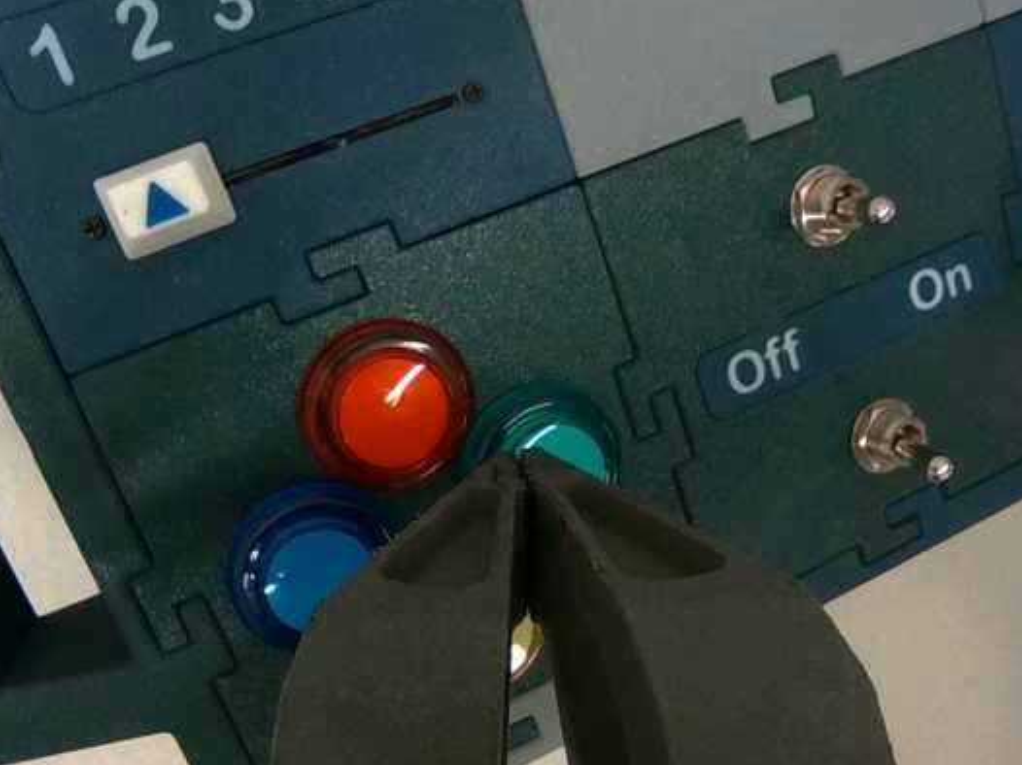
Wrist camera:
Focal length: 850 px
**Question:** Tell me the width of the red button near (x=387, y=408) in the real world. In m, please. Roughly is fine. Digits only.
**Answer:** 0.03

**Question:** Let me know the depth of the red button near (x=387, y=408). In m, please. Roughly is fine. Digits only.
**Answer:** 0.15

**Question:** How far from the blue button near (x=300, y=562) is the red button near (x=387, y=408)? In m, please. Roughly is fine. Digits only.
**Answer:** 0.03

